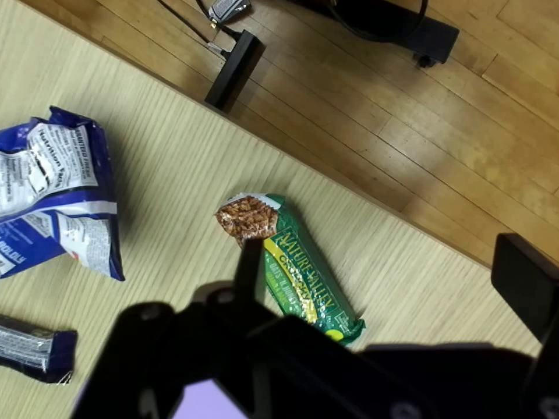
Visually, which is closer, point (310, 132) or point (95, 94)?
point (95, 94)

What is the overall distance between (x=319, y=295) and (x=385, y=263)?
0.178 feet

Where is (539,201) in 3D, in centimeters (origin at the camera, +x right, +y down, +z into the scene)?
(59.7, -1.8, 94.7)

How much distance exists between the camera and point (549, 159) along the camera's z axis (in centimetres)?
92.8

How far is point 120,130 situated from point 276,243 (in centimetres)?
14.5

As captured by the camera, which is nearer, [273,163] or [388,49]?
[273,163]

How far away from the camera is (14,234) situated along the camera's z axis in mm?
301

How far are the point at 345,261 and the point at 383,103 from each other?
0.75 meters

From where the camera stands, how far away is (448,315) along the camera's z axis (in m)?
0.30

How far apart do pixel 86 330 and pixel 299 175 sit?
0.22m

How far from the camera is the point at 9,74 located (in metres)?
0.33

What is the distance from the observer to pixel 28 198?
0.29m

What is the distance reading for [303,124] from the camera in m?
1.01

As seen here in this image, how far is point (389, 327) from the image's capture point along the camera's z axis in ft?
1.02

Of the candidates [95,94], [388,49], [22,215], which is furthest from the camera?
[388,49]

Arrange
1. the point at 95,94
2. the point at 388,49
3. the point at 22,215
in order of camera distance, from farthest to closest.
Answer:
the point at 388,49, the point at 95,94, the point at 22,215

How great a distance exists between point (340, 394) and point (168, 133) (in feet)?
0.89

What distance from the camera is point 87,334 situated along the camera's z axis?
35.5 cm

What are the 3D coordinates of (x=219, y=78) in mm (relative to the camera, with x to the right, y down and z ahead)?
(-137, -299, 975)

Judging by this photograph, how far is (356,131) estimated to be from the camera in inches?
39.04

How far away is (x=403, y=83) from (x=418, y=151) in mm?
160

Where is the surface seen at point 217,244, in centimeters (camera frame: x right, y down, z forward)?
(-4.6, 2.6, 32.2)

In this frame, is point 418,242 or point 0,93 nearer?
point 418,242
